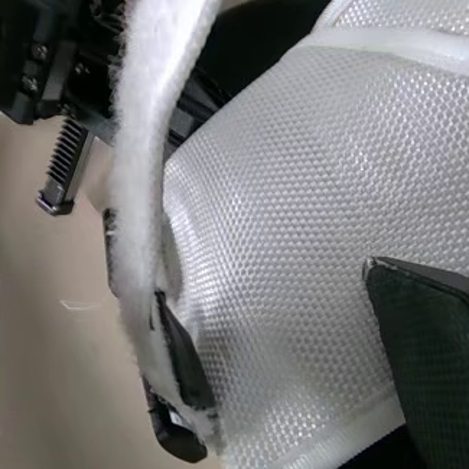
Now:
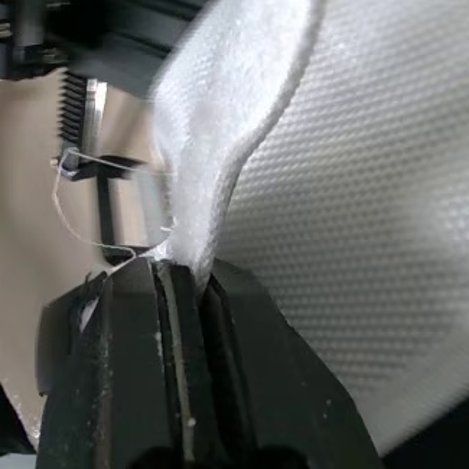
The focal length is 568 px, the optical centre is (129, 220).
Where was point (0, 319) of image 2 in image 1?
out of view
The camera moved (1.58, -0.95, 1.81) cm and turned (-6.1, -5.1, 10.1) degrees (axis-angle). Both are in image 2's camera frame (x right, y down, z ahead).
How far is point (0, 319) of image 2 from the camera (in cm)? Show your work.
In image 1: out of view, so can't triangulate
Estimated depth ≈ 25.9 cm
